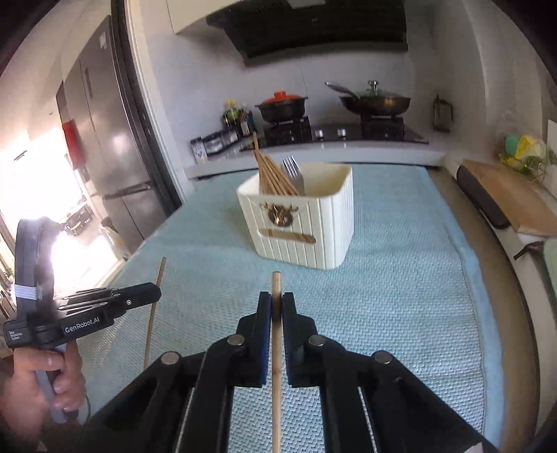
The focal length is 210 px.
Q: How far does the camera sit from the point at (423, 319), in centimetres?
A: Depth: 21.2 centimetres.
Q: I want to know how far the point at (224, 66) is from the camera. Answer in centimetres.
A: I'd estimate 95.7 centimetres.
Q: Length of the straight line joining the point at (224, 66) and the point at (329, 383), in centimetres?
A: approx 146.5 centimetres
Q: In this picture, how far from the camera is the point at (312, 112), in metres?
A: The point at (312, 112) sits about 1.031 metres away.
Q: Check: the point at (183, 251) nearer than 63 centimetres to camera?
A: Yes.
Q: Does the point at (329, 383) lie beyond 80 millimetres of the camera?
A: No.
